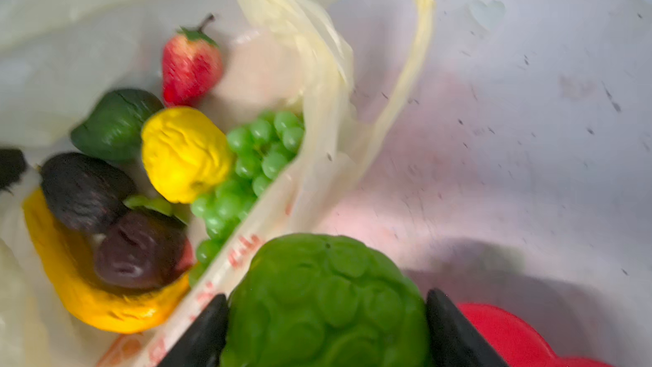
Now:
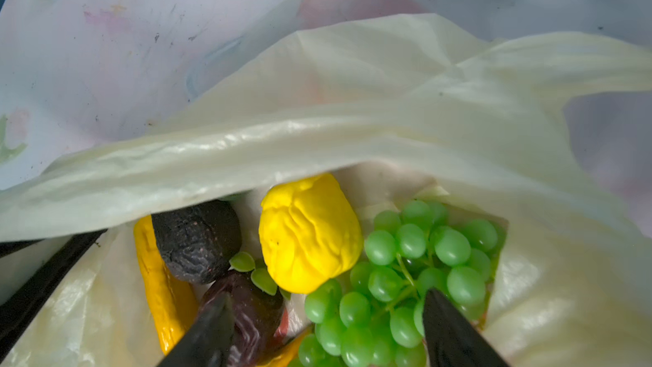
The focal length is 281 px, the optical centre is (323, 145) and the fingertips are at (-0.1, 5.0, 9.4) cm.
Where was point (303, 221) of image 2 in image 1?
[173, 132]
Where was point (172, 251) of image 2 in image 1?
[64, 203]
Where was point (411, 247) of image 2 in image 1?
[259, 132]
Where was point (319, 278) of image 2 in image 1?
[192, 169]
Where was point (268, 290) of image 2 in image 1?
[162, 210]
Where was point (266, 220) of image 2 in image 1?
[145, 143]
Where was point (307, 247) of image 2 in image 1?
[178, 147]
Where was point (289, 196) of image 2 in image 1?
[161, 120]
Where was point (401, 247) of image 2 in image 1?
[252, 134]
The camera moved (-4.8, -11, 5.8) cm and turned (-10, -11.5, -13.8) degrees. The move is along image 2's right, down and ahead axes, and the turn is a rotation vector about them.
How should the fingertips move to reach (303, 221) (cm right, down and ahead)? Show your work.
Same point in image 1: (173, 132)
Lens distortion: small
Corrected for the turn = (173, 132) rotated by (10, 11.5, 13.8) degrees = (248, 58)
Disparity in y = 58 - 221 = -163 px
Pixels from centre = 58 - 145 = -87 px
Depth = (focal length × move down - pixels from centre × move ahead) / disparity = (281 × (-11) - (-87) × 5.8) / (-163) = (-3091 - (-504.6)) / (-163) = -2586.4 / (-163) = 15.9 cm
Right of the camera ≈ -1.1 cm
Down from the camera ≈ 4.0 cm
Offset = (right, down, depth) - fingertips = (-1.1, 4.0, 15.9) - (-0.1, 5.0, 9.4) = (-1.0, -1.0, 6.5) cm
Between the fingers? no
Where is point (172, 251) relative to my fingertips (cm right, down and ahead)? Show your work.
Same point in image 1: (64, 203)
Lens distortion: small
Corrected for the turn = (64, 203) rotated by (10, 11.5, 13.8) degrees = (153, 101)
Disparity in y = 101 - 251 = -150 px
Pixels from centre = 101 - 145 = -44 px
Depth = (focal length × move down - pixels from centre × move ahead) / disparity = (281 × (-11) - (-44) × 5.8) / (-150) = (-3091 - (-255.2)) / (-150) = -2835.8 / (-150) = 18.9 cm
Right of the camera ≈ -10.2 cm
Down from the camera ≈ 6.7 cm
Offset = (right, down, depth) - fingertips = (-10.2, 6.7, 18.9) - (-0.1, 5.0, 9.4) = (-10.1, 1.7, 9.5) cm
Between the fingers? no
